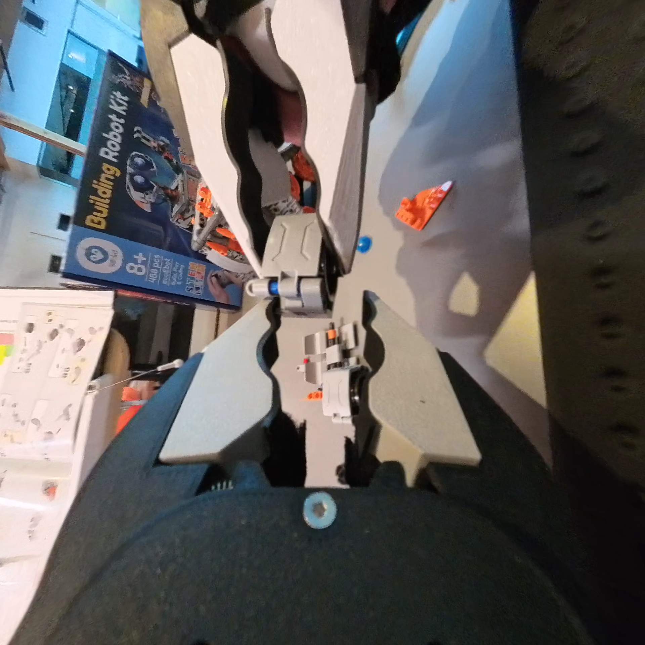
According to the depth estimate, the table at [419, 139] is 22.8cm from the camera.
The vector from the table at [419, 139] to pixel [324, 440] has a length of 28.2cm.
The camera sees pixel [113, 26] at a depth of 499.9cm.
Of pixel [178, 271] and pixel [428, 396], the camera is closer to pixel [428, 396].
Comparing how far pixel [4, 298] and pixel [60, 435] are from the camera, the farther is pixel [4, 298].
